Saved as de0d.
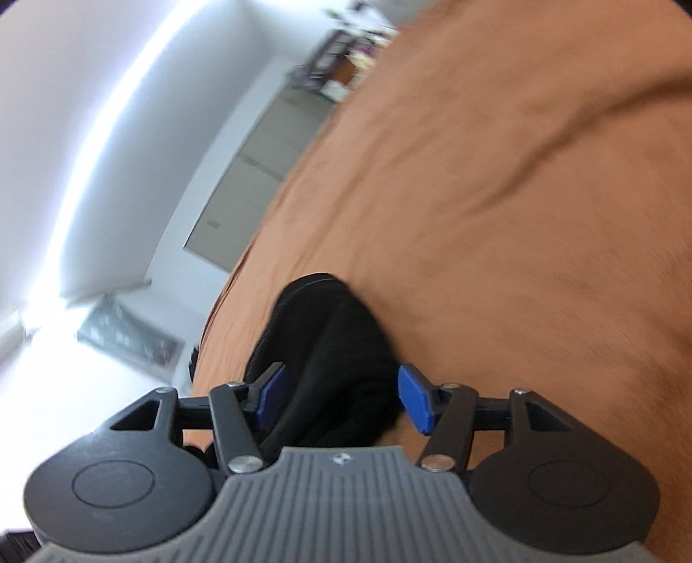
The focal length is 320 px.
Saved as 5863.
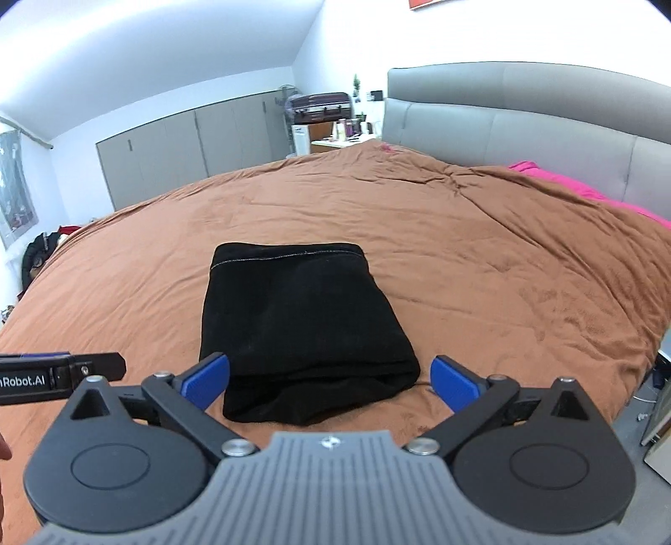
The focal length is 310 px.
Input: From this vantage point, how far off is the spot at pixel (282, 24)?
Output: around 2.73 m
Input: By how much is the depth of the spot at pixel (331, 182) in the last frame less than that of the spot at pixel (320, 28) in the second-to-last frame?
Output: 1.32 m
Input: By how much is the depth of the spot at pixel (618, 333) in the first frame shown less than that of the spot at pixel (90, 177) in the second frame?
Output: 3.08 m
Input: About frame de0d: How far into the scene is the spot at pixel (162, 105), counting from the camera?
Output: around 2.66 m
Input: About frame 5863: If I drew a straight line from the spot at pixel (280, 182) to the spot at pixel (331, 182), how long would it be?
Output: around 0.26 m
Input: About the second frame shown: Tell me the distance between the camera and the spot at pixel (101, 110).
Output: around 2.83 m
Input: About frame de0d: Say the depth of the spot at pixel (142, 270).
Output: around 4.01 m
